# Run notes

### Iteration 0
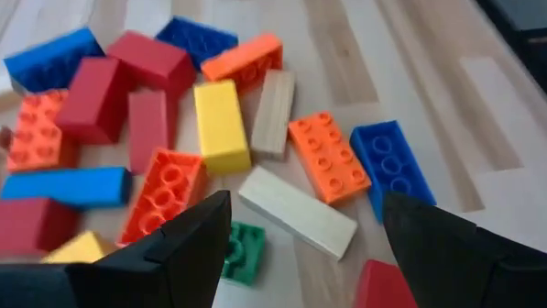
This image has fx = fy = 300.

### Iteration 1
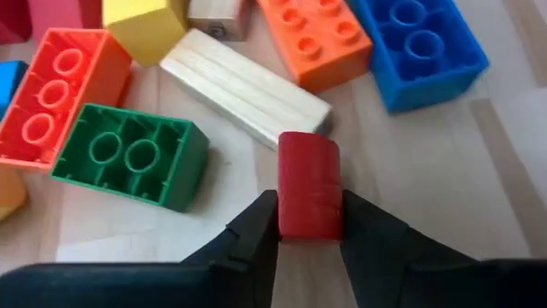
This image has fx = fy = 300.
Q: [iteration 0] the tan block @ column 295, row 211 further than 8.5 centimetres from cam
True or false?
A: True
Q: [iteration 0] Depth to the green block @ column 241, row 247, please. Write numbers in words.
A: Seventeen centimetres
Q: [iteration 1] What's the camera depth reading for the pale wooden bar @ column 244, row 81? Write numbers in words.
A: Twelve centimetres
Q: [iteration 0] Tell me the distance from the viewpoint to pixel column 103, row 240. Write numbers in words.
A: Seventeen centimetres
